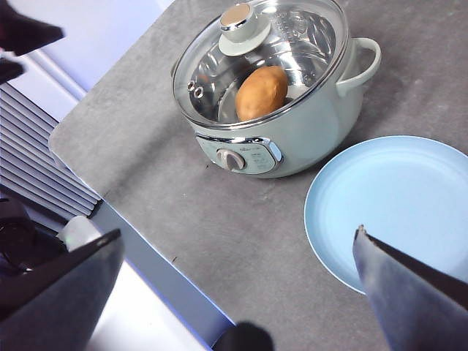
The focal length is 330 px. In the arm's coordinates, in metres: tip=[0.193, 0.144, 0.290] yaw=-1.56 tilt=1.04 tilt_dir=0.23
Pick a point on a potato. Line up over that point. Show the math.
Potato: pixel (261, 92)
Where the gripper would land: (330, 349)
Offset right in the picture: about -0.031 m
Offset up in the picture: about 0.292 m
Picture right, in the arm's axes = (cos(yaw), sin(yaw)) = (cos(-1.56), sin(-1.56)) = (0.011, -1.000)
Picture up, in the arm's axes = (-sin(yaw), cos(yaw)) = (1.000, 0.011)
Move = offset right * picture right + offset up * picture up = -0.031 * (0.011, -1.000) + 0.292 * (1.000, 0.011) = (0.292, 0.034) m
Target = tip + move = (0.193, 0.144) + (0.292, 0.034) = (0.485, 0.178) m
Distance to move = sqrt(0.292^2 + 0.034^2) = 0.294 m
Lined up already (within 0.02 m)? 0.294 >= 0.02, so no
